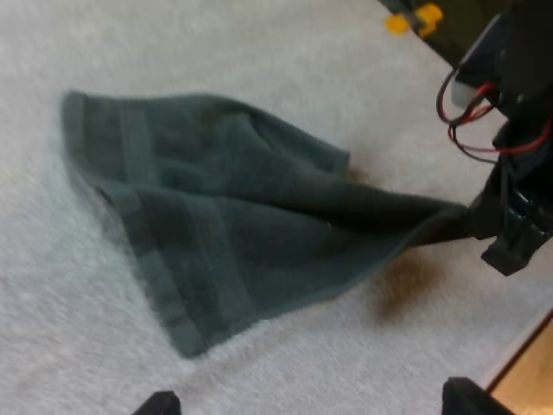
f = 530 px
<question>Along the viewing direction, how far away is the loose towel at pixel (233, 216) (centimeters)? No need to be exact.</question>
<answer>43</answer>
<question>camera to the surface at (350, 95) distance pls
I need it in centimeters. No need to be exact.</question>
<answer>54</answer>
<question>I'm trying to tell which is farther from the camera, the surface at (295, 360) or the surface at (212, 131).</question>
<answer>surface at (212, 131)</answer>
